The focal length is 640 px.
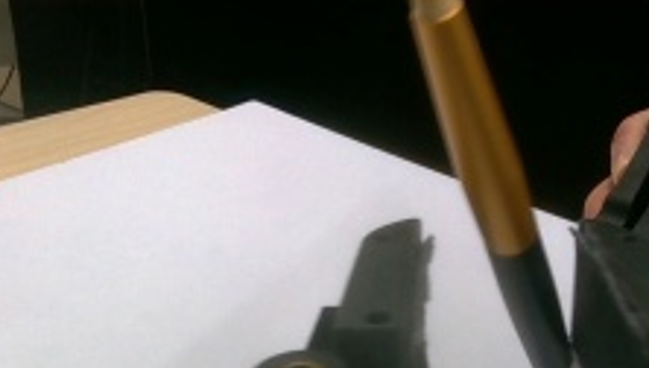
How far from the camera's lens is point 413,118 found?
51.22 inches

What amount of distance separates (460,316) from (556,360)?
0.259m

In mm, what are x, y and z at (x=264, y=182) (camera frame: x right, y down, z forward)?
(-40, 0, 470)

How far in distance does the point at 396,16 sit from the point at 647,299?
48.58 inches

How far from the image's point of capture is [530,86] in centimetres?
114.1

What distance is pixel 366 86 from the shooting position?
1.336 metres

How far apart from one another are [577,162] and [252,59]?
2.438 ft

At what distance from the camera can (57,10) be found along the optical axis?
1.358 meters

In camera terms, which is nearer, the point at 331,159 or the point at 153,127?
the point at 331,159

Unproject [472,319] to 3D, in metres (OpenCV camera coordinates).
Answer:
(0.085, 0.078, 0.353)

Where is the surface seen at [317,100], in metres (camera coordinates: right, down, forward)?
(-0.009, -0.178, 1.418)

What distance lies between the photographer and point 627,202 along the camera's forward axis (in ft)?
0.570

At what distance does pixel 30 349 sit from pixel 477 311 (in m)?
0.225

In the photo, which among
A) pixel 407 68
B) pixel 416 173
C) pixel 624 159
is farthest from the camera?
pixel 407 68

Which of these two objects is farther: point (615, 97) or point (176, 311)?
point (615, 97)

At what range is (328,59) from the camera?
4.480 ft

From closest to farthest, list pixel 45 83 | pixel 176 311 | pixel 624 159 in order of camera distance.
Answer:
pixel 624 159 → pixel 176 311 → pixel 45 83

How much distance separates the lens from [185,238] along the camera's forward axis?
1.280 ft

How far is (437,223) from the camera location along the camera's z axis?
17.77 inches

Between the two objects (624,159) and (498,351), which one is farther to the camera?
(498,351)

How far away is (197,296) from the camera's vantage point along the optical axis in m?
0.340

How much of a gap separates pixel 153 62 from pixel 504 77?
0.806 meters

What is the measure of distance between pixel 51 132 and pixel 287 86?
3.070ft
